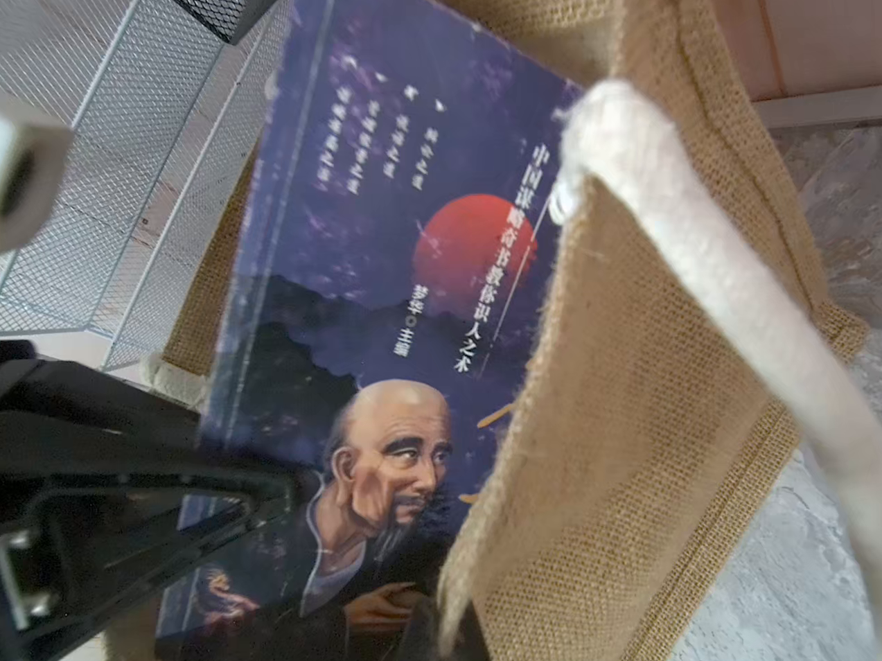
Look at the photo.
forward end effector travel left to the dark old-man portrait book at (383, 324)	5.9 cm
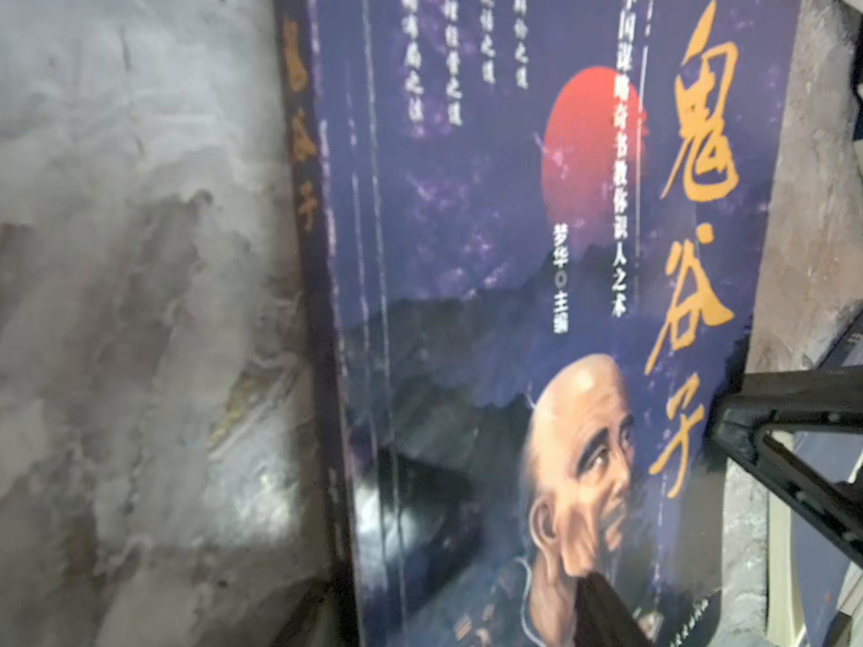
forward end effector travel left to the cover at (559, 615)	1.9 cm
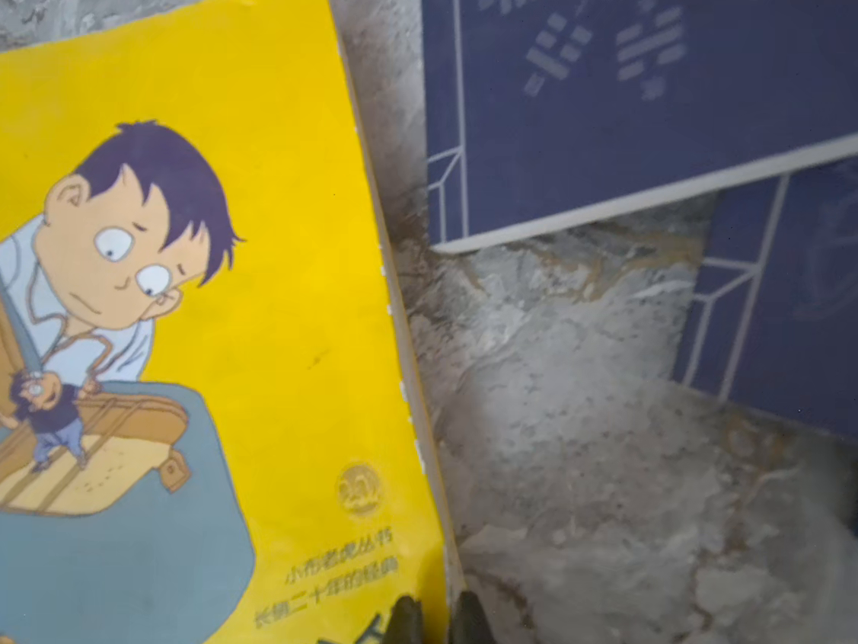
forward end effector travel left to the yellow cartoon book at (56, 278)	4.6 cm
